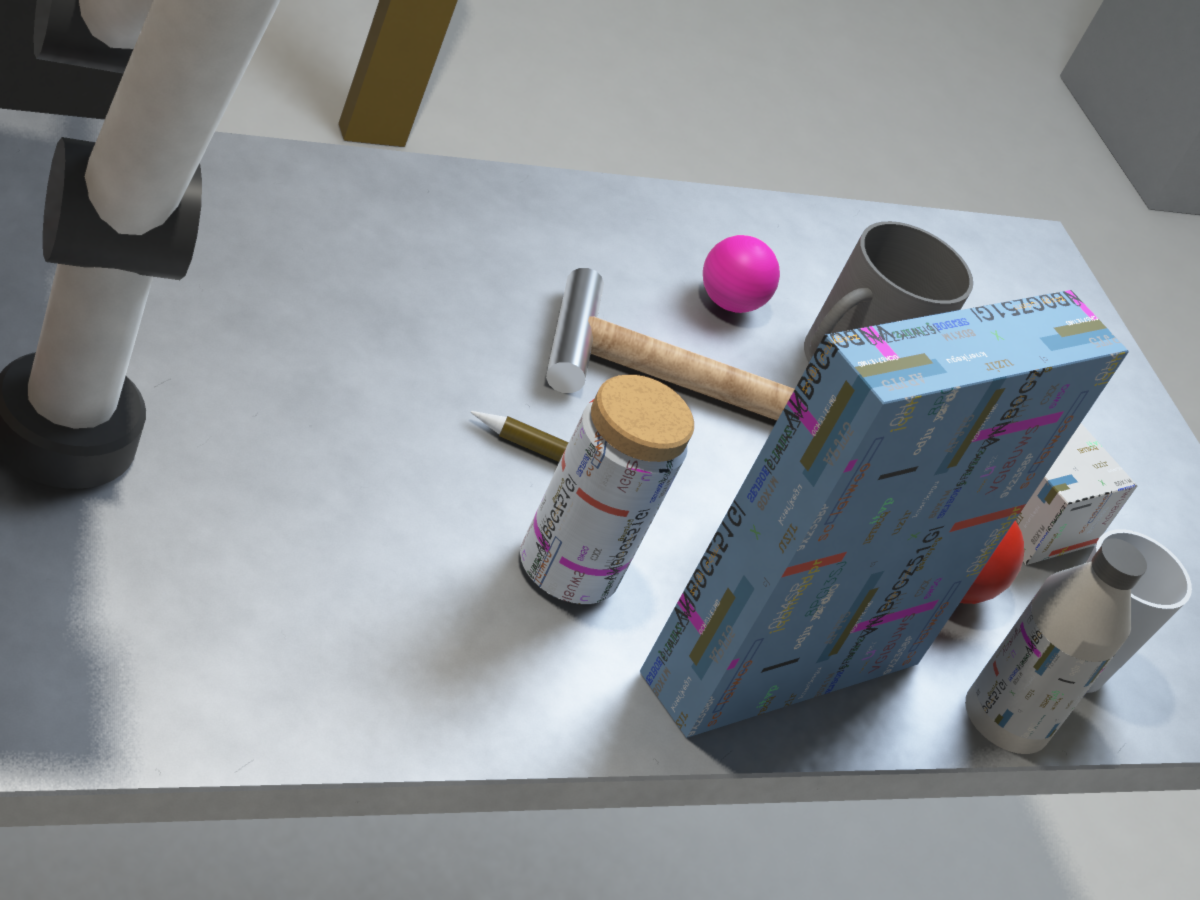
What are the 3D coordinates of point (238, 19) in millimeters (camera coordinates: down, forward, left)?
(-192, 989, 161)

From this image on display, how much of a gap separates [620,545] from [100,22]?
1.403ft

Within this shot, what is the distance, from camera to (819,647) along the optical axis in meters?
1.32

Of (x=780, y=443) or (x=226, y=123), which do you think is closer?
(x=780, y=443)

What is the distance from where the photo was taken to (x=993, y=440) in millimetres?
1243

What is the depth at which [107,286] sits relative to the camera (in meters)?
1.20

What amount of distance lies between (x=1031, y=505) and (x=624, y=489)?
1.220 feet

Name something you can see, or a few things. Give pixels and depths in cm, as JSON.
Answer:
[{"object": "jar", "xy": [607, 489], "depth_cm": 129.3}, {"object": "box", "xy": [877, 503], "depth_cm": 122.1}]

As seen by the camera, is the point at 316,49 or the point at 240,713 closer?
the point at 240,713

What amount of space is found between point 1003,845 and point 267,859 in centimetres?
85.0

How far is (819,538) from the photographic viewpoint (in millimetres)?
1214

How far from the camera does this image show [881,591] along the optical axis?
4.308 feet

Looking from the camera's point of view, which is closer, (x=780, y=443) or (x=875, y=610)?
(x=780, y=443)

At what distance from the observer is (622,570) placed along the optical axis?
4.436ft

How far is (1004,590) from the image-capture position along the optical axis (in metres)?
1.47

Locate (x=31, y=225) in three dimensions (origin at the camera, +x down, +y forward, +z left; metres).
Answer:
(-0.146, 1.439, 0.369)

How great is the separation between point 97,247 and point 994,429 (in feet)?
1.63

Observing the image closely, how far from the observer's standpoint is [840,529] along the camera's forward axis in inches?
48.02
